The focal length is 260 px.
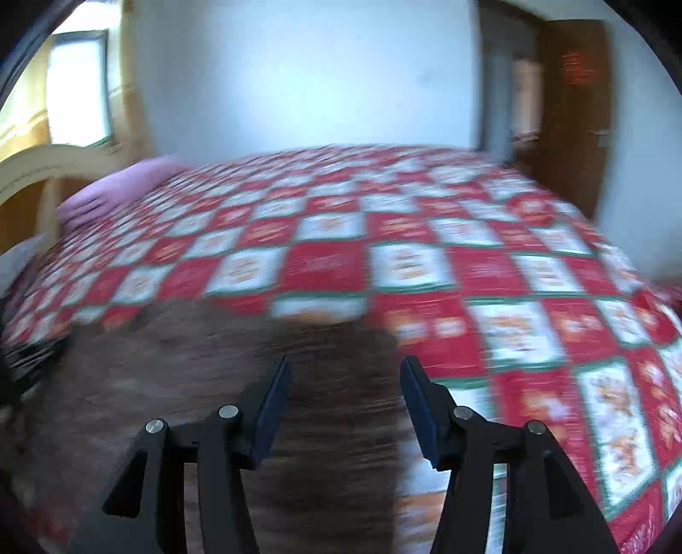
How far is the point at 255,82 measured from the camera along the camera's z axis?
4.448 ft

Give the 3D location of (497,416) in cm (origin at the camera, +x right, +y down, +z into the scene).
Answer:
(10.7, 8.5, 14.6)

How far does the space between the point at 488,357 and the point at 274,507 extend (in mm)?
186

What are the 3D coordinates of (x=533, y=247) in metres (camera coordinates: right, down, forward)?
(0.279, -0.068, 0.308)

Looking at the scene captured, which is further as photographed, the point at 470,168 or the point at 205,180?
the point at 205,180

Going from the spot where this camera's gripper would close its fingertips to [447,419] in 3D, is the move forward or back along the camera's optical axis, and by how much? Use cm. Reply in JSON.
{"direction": "back", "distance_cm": 5.7}

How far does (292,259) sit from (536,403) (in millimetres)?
283

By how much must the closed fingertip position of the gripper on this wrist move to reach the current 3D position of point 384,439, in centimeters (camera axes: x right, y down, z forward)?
(2.3, 5.0, 0.8)

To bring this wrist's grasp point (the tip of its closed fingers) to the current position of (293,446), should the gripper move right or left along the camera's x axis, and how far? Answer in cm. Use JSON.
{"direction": "left", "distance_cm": 3.0}

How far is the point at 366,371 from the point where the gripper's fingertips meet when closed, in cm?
5.2

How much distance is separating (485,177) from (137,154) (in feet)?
6.013

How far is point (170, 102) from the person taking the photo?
1297 mm

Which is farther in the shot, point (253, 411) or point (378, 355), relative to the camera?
point (378, 355)

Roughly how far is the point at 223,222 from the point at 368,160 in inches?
19.41

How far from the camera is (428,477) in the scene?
4.80 inches

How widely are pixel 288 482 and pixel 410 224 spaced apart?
0.339 meters

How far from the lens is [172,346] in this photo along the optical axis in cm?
20.2

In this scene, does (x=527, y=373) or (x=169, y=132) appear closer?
(x=527, y=373)

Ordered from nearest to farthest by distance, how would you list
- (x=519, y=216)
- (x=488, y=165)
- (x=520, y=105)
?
(x=519, y=216), (x=488, y=165), (x=520, y=105)

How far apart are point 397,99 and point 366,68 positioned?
0.335 meters

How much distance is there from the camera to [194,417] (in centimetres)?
14.8

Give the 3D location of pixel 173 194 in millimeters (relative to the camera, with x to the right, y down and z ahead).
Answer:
(-552, -325, 680)

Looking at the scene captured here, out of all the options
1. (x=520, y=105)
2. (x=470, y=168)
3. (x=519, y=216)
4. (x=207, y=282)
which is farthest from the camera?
(x=520, y=105)

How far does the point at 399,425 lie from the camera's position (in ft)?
0.474

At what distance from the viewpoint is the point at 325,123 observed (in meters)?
1.615

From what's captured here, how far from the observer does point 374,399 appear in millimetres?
158

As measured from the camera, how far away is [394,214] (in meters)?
0.381
